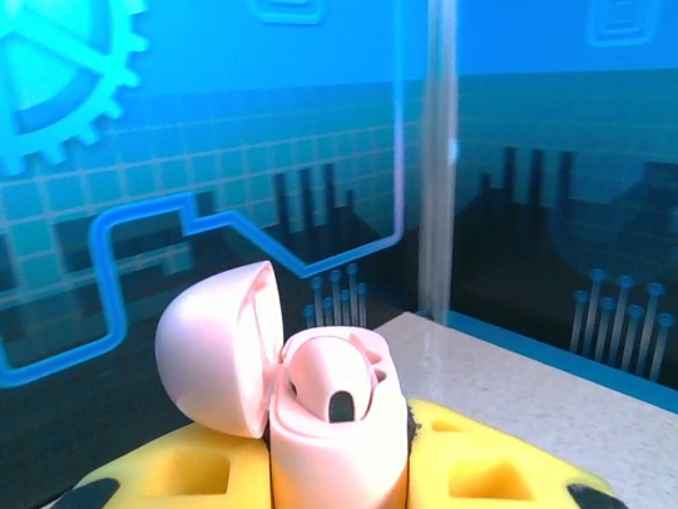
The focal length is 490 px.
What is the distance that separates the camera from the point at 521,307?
0.804 meters

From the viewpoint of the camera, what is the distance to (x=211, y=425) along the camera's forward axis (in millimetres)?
67

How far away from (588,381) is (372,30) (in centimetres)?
57.7

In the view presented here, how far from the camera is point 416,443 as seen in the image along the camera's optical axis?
71 mm

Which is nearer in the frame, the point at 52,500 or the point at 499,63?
the point at 52,500

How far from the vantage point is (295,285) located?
696mm

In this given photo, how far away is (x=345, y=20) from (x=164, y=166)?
0.322 meters

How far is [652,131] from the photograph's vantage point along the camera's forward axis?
0.601 m

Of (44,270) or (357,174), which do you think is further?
(357,174)

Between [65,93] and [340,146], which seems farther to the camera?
[340,146]

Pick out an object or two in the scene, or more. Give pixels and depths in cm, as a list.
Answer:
- lid (216, 350): 6.2 cm
- pale pink charging case (341, 465): 6.2 cm
- pale pink earbud (337, 381): 6.6 cm

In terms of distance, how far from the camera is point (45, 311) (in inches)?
18.78

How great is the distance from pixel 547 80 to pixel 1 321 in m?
0.716

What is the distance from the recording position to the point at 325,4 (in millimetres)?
628

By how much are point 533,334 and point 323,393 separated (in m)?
0.810

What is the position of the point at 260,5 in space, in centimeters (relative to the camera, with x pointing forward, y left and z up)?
(56.6, 9.3, 29.2)

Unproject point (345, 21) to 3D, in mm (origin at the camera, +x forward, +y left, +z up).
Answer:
(656, -9, 315)

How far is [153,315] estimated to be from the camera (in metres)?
0.555
